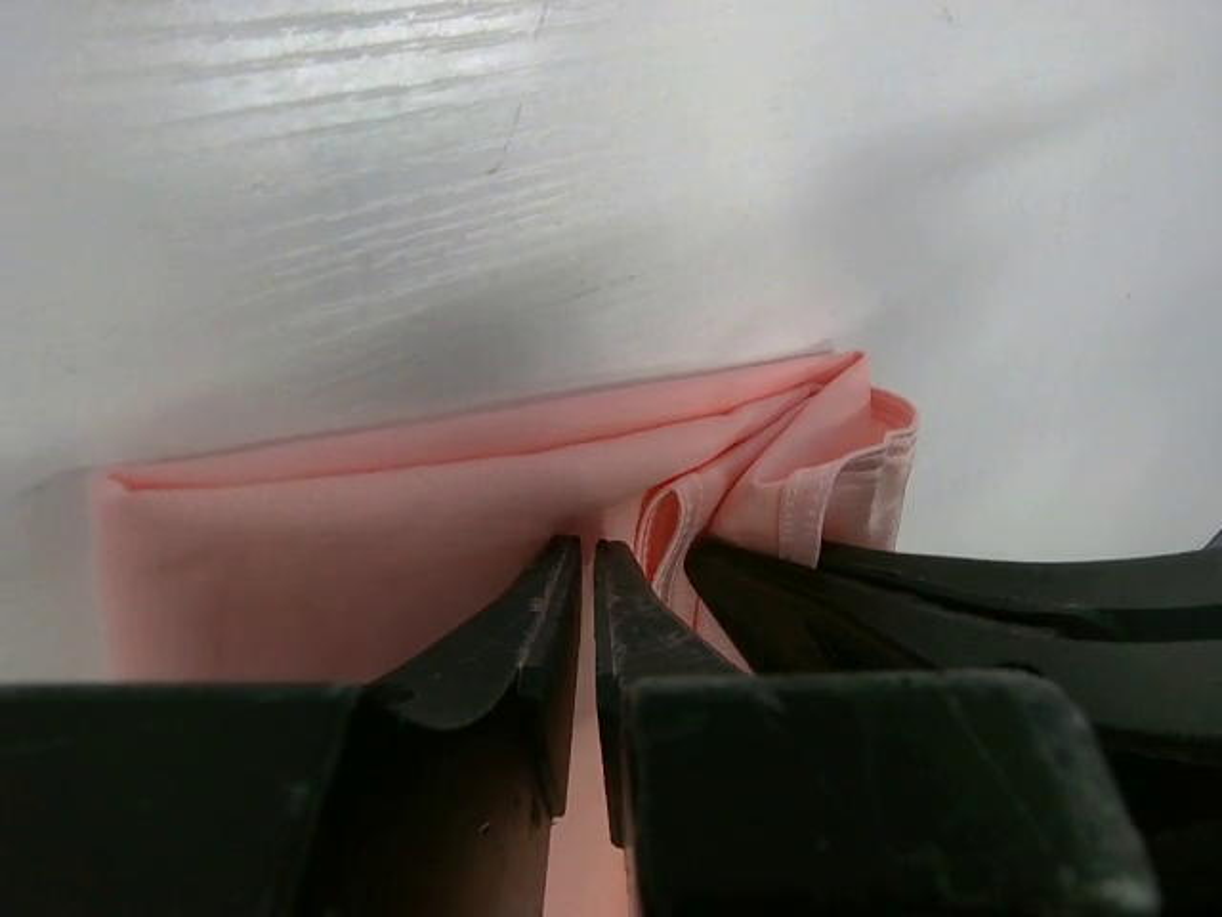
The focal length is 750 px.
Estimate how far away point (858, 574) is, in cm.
14.5
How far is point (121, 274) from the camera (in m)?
0.10
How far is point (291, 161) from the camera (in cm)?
10.4
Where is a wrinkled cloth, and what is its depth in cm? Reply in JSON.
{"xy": [316, 558], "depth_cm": 12.0}
